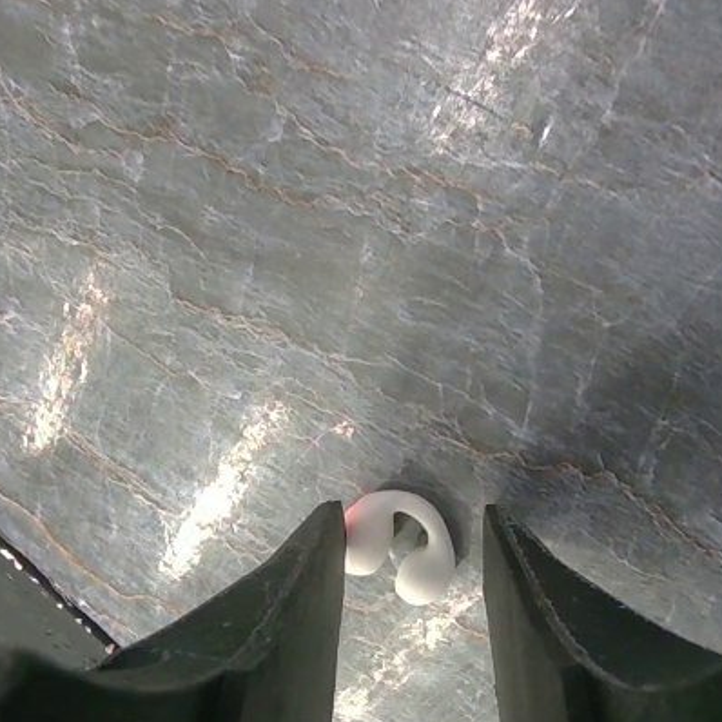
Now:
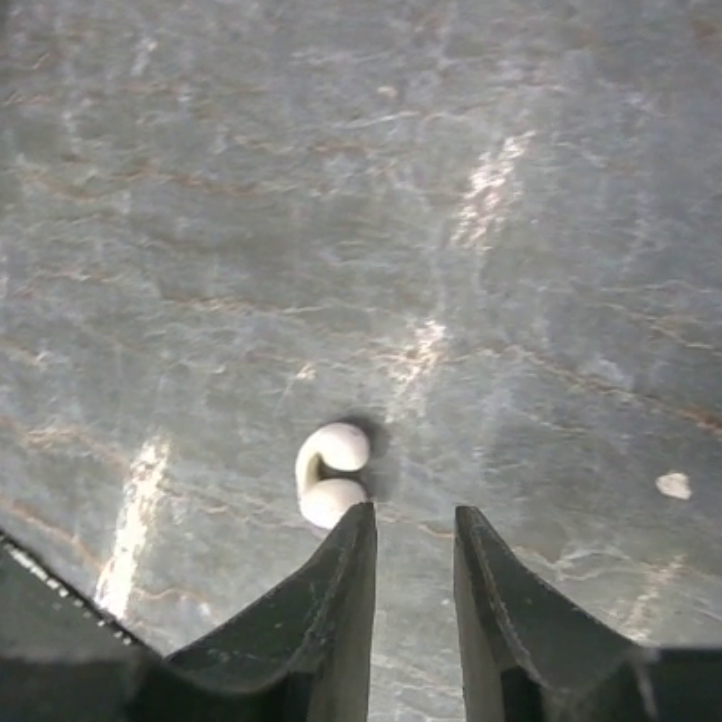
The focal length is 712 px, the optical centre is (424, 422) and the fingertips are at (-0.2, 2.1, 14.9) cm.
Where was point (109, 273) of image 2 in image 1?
[107, 246]
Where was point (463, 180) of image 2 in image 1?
[594, 270]
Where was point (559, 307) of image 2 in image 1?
[677, 449]
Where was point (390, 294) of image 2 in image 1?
[469, 375]
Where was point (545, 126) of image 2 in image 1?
out of view
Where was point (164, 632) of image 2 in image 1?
[130, 630]
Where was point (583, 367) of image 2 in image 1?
[686, 518]
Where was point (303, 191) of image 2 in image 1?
[380, 223]
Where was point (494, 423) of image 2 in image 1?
[561, 543]
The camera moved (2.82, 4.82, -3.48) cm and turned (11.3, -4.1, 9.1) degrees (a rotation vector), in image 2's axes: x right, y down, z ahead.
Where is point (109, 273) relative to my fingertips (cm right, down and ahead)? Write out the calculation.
Match in image 1: (107, 246)
Lens distortion: small
Corrected for the turn = (107, 246) rotated by (-11.3, 4.1, -9.1) degrees = (161, 438)
Shift in y = 438 - 273 = 165 px
Pixels from centre = 438 - 422 = 16 px
Depth = (focal length * move down - pixels from centre * move ahead) / shift = (712 * 4.82 - 16 * (-3.48)) / 165 = (3431.84 - (-55.68)) / 165 = 3487.52 / 165 = 21.1 cm
Right of the camera = (x - centre x) * depth / focal length = (109 - 424) * 21.1 / 712 = -9.3 cm
Down from the camera = (y - centre y) * depth / focal length = (273 - 422) * 21.1 / 712 = -4.4 cm
From the fingertips = (right, down, depth) - fingertips = (-9.3, -4.4, 21.1) - (-0.2, 2.1, 14.9) = (-9.1, -6.5, 6.2) cm
Would closing now pinch that exact spot? no
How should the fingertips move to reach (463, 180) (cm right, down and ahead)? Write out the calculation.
Match in image 1: (594, 270)
Lens distortion: small
Corrected for the turn = (594, 270) rotated by (-11.3, 4.1, -9.1) degrees = (628, 382)
Shift in y = 382 - 180 = 202 px
Pixels from centre = 382 - 422 = -40 px
Depth = (focal length * move down - pixels from centre * move ahead) / shift = (712 * 4.82 - (-40) * (-3.48)) / 202 = (3431.84 - 139.2) / 202 = 3292.64 / 202 = 16.3 cm
Right of the camera = (x - centre x) * depth / focal length = (463 - 424) * 16.3 / 712 = 0.9 cm
Down from the camera = (y - centre y) * depth / focal length = (180 - 422) * 16.3 / 712 = -5.5 cm
From the fingertips = (right, down, depth) - fingertips = (0.9, -5.5, 16.3) - (-0.2, 2.1, 14.9) = (1.1, -7.6, 1.4) cm
Would closing now pinch that exact spot? no
